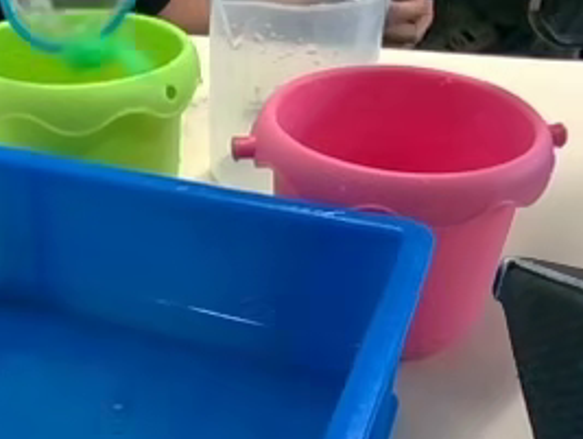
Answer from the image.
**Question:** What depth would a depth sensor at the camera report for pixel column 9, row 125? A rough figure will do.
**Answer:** About 355 millimeters

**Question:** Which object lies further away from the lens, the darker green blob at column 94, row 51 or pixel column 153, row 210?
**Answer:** The darker green blob at column 94, row 51

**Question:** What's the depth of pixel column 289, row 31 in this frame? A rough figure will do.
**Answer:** About 408 millimeters

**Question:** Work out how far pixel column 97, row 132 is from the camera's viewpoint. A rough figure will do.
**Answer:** About 357 millimeters

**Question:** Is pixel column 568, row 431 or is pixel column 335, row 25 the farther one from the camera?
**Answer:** Pixel column 335, row 25

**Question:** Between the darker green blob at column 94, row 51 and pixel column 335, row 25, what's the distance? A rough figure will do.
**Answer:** About 111 millimeters

